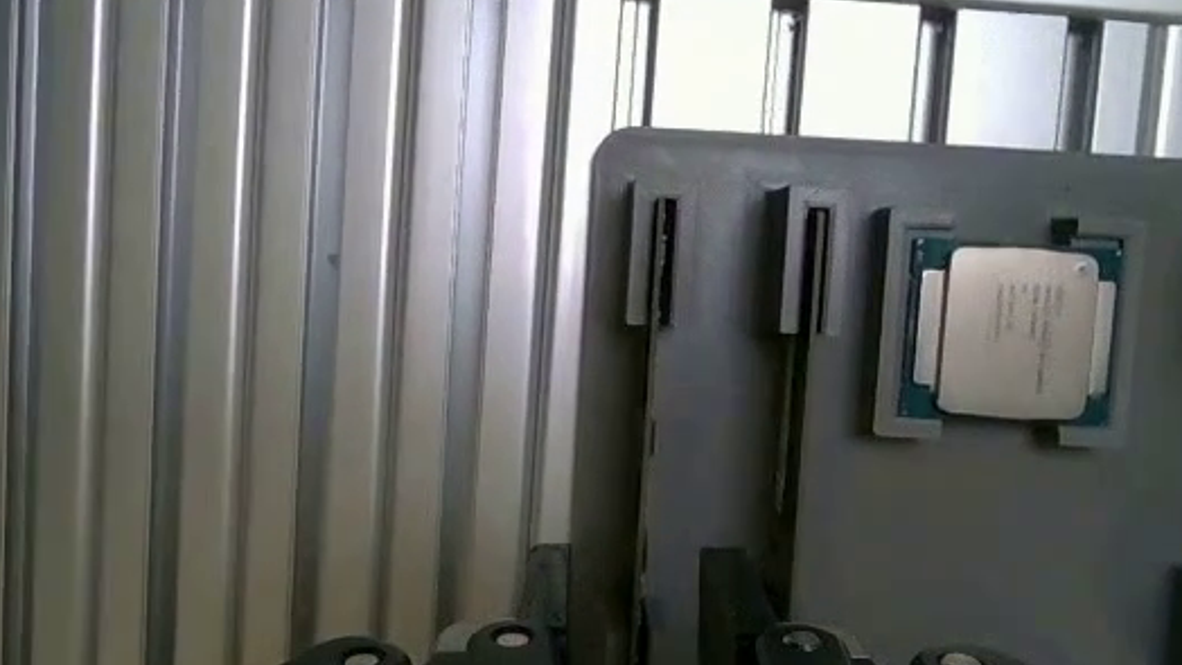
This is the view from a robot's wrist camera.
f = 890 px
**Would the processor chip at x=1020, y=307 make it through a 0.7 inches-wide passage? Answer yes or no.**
no

